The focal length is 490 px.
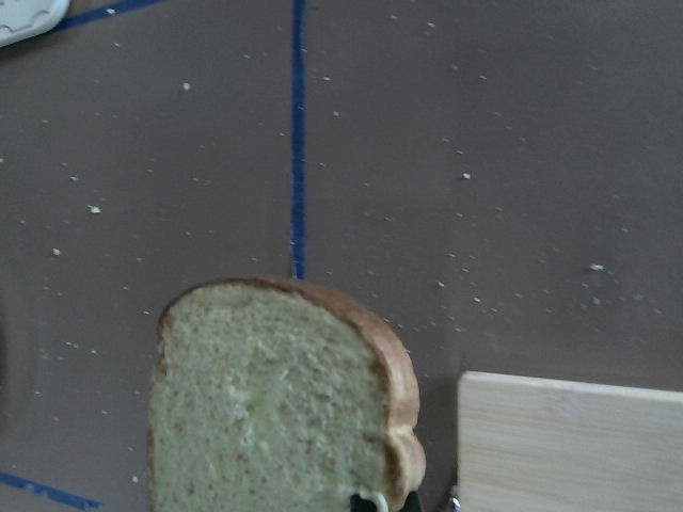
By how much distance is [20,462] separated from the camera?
42.8cm

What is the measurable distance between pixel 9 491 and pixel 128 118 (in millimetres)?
345

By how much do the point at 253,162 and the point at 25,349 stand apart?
0.28m

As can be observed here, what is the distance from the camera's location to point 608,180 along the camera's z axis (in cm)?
24.7

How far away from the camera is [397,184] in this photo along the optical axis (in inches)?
11.46

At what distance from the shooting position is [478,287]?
272 mm

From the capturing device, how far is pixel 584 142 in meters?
0.25

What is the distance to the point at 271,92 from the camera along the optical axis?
12.84 inches

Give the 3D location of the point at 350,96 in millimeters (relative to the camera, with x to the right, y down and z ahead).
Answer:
(5, -97, 304)

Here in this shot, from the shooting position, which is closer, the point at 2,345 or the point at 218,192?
the point at 218,192

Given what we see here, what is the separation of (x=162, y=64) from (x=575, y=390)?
34.4 cm

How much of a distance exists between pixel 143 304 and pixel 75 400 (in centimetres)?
11.0

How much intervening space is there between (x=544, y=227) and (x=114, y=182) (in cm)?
31.1

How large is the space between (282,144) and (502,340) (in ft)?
0.60

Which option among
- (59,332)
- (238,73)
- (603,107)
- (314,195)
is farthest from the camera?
(59,332)

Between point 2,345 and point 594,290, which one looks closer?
point 594,290

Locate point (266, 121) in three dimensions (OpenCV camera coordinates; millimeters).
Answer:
(-51, -89, 328)

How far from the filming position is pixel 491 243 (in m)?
0.27

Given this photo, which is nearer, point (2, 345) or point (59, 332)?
point (59, 332)

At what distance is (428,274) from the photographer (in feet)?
0.93

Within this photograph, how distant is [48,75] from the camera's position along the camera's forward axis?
1.368ft

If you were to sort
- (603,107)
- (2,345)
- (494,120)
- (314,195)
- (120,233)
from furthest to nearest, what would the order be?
(2,345), (120,233), (314,195), (494,120), (603,107)

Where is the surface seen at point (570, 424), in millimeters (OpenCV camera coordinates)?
(110, 82, 238)
